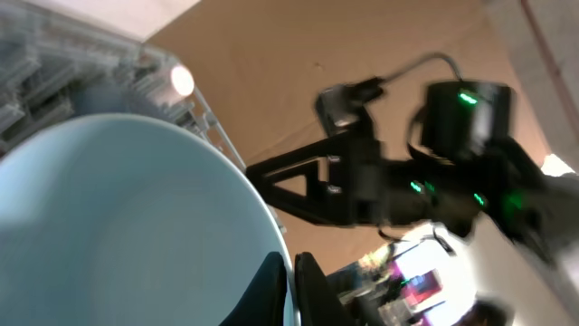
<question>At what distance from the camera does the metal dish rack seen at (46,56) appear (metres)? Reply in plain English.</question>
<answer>Around 0.349m.</answer>
